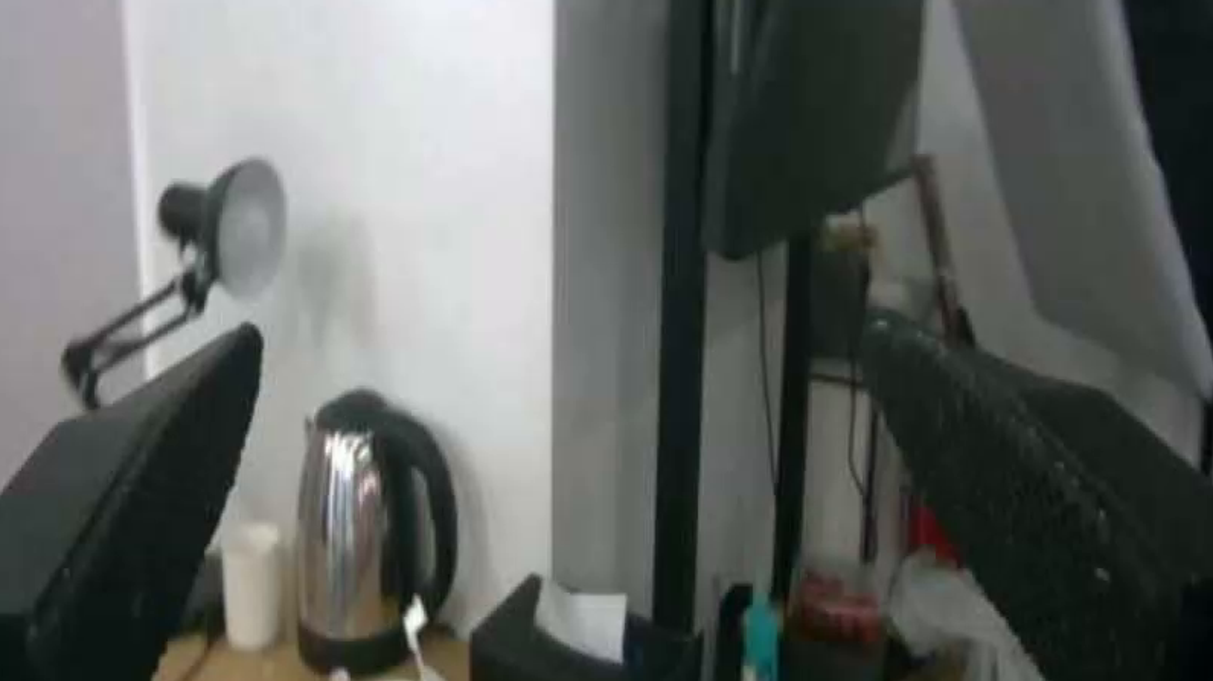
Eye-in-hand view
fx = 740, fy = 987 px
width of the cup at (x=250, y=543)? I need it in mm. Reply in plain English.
Side to side, the width of the cup at (x=250, y=543) is about 68 mm.
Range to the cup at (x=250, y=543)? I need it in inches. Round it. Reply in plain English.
Seen from the camera, the cup at (x=250, y=543) lies at a depth of 36 in.
